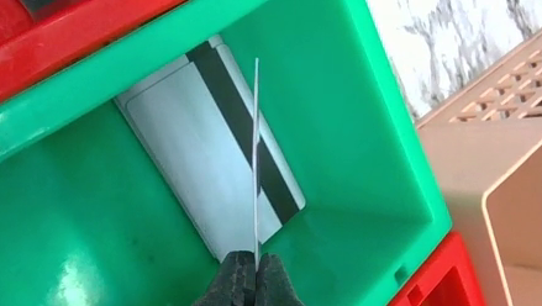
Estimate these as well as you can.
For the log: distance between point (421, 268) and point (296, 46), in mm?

96

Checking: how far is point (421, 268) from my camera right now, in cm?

19.8

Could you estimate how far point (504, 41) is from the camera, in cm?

37.3

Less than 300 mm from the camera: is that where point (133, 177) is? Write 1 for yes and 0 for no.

1

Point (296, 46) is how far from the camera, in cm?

20.6

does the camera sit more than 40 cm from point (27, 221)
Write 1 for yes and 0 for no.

0

